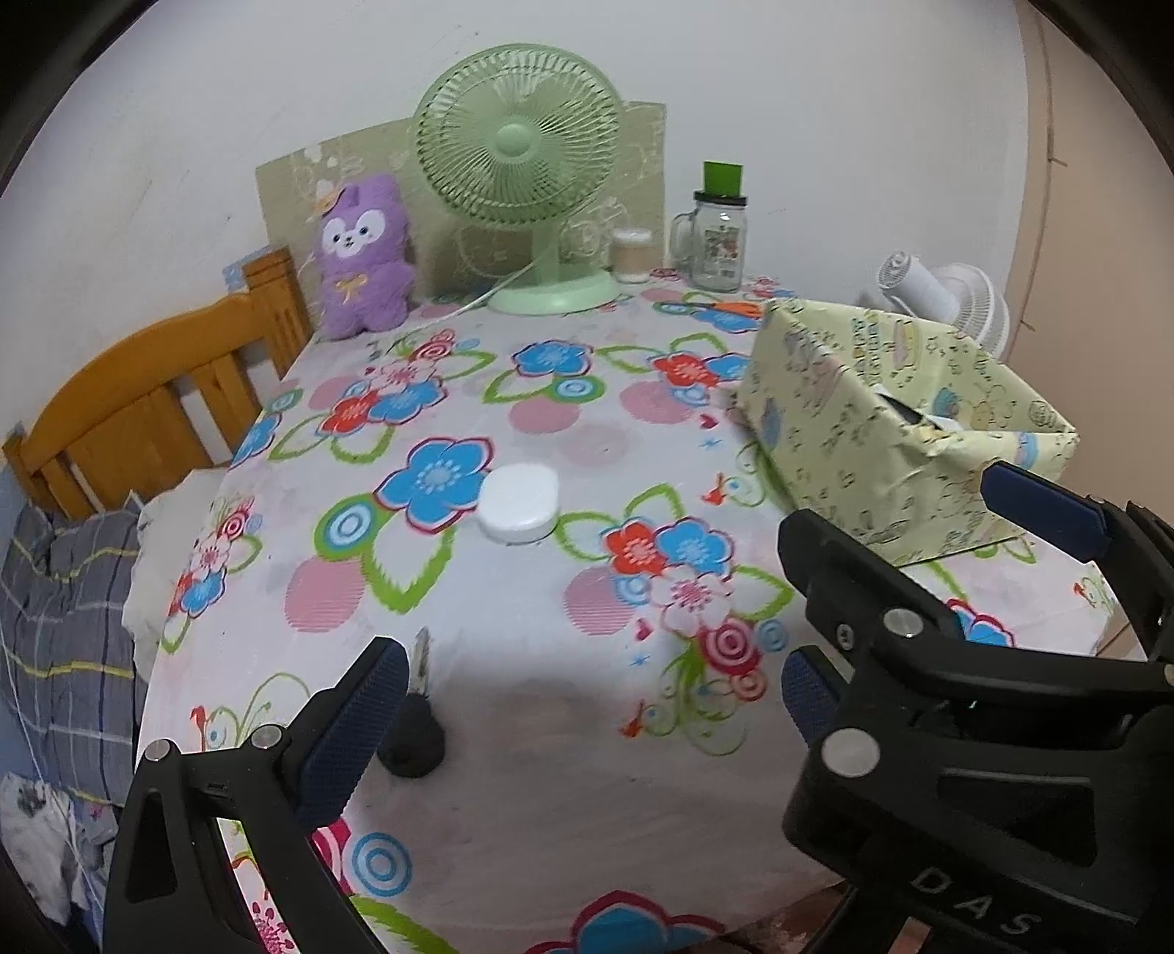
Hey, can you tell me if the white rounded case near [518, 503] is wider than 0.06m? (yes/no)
no
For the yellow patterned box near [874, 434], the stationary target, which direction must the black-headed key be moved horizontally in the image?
right
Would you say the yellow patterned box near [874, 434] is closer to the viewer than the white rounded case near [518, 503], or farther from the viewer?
closer
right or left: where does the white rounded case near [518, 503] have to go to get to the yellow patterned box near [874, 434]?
right
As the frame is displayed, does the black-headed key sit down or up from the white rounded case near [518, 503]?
down
